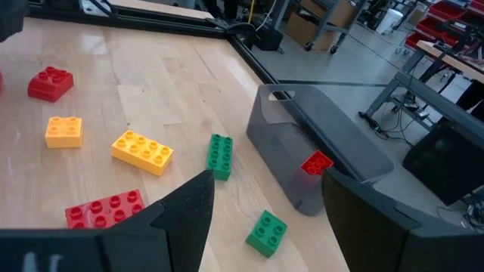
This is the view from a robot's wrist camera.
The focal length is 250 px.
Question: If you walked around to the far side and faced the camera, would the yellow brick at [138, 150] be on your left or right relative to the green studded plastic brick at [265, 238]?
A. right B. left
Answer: A

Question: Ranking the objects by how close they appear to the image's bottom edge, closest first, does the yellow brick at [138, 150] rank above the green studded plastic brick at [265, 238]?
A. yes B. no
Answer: B

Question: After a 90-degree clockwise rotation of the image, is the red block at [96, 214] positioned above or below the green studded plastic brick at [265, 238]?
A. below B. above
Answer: B

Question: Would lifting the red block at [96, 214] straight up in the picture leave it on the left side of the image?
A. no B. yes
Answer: B

